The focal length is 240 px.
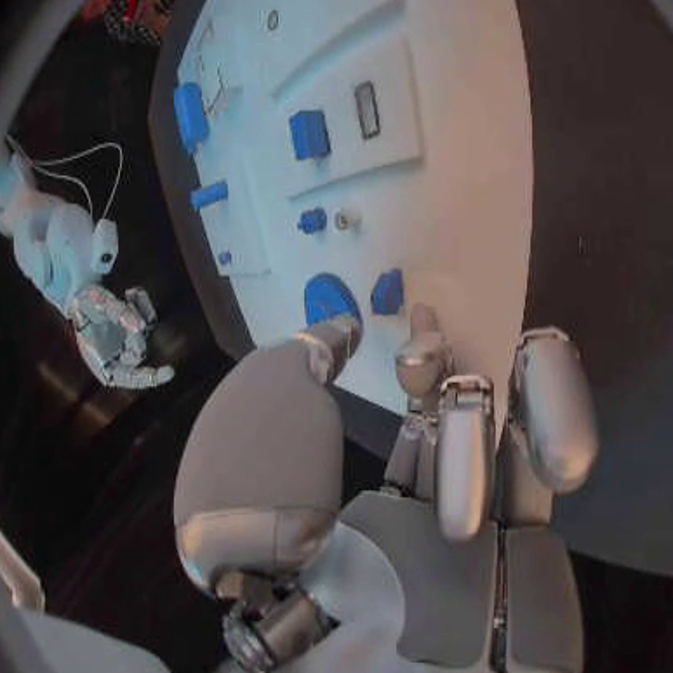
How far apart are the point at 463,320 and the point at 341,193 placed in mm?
102

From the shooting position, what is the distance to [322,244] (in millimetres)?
184

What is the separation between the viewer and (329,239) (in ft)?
0.57

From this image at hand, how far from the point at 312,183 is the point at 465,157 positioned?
102mm

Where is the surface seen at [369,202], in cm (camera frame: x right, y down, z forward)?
(1.9, -6.7, 13.7)

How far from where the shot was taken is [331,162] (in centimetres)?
13.5

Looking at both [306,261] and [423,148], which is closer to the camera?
[423,148]

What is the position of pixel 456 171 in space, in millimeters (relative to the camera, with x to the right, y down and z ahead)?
(55, -65, 94)

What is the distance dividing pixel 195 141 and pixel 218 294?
294mm

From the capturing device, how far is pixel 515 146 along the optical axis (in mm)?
70

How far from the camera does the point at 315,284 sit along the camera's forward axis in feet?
0.64

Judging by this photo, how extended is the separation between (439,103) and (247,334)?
42.4 cm

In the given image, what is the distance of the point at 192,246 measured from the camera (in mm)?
496

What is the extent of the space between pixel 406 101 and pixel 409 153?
2.2 centimetres

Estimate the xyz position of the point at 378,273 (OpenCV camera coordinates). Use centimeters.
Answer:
(2.8, -3.4, 15.7)

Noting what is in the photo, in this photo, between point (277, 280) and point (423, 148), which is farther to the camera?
point (277, 280)

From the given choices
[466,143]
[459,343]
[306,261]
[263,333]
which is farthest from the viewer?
[263,333]

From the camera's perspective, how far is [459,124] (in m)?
0.08

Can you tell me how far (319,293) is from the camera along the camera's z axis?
192 mm

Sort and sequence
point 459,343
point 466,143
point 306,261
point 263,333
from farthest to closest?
point 263,333, point 306,261, point 459,343, point 466,143

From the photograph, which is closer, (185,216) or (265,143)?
(265,143)

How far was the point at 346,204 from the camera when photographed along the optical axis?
0.15m

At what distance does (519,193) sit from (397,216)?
0.07 metres
